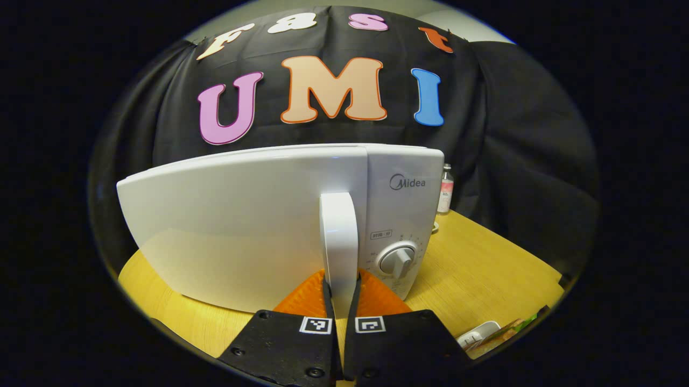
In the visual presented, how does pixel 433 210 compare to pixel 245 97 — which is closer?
pixel 433 210

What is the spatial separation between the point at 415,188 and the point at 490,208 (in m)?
0.850

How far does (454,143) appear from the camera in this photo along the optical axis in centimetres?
55.4

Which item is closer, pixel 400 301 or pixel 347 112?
pixel 400 301

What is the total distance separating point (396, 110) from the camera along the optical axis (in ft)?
1.608

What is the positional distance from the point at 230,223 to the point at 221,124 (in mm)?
551

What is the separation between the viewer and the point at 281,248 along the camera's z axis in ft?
0.400

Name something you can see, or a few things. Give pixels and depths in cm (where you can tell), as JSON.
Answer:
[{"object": "yellow wooden table", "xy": [484, 269]}, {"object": "small bottle", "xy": [445, 187], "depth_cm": 46.2}, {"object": "white microwave oven", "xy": [241, 214], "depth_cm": 10.8}, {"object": "white food tray", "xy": [490, 328]}]

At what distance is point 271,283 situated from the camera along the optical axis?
0.442 ft

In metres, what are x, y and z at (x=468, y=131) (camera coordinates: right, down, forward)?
(0.537, -0.324, 0.559)

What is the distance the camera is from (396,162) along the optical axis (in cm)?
11.5

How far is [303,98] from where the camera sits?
437 mm

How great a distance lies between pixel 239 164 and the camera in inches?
3.79

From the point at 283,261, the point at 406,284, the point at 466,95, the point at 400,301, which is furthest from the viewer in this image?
the point at 466,95

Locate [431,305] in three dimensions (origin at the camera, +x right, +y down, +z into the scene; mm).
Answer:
(132, 187, 186)

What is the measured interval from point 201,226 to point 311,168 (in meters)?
0.110

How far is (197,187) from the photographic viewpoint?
3.71 inches

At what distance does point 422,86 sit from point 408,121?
189 millimetres
